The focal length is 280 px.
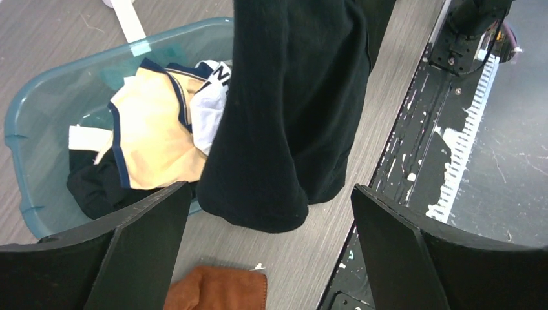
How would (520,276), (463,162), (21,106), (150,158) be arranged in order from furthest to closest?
(463,162) → (21,106) → (150,158) → (520,276)

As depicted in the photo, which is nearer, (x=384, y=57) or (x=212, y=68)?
(x=212, y=68)

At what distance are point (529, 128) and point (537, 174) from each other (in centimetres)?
7.9

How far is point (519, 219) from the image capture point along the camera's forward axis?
1.416 feet

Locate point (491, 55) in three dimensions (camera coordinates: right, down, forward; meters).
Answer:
(0.392, -0.182, 0.498)

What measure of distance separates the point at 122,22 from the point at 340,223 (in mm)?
481

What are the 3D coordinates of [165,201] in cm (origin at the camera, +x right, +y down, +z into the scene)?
(-4.5, 1.8, 11.6)

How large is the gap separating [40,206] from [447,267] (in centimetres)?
42.7

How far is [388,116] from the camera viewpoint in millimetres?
466

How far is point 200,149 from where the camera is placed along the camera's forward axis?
1.175 ft

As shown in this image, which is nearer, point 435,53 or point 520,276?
point 520,276

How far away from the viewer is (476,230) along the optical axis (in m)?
0.425

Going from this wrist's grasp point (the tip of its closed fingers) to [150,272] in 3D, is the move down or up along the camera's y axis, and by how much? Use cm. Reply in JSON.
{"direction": "down", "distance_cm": 2.5}

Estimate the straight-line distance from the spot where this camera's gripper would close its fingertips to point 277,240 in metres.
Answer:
0.286

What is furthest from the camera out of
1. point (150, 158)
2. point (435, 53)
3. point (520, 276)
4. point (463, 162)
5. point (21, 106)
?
point (435, 53)

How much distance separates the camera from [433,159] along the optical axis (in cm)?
44.9

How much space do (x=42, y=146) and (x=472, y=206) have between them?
2.098ft

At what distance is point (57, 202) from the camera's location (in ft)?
1.187

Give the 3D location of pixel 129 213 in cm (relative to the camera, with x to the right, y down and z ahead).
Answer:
(-5.1, 2.0, 9.8)

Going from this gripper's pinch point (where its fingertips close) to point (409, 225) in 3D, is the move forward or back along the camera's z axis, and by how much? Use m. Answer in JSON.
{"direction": "back", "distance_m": 0.062}

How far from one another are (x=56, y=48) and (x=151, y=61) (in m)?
0.227

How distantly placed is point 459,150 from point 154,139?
0.464m

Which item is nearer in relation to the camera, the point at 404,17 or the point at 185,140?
the point at 185,140

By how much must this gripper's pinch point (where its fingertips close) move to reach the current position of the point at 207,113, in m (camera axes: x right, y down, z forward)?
(-0.082, -0.073, 0.205)

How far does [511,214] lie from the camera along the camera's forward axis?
0.433 m

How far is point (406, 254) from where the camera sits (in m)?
0.088

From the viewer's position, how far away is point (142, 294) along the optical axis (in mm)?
96
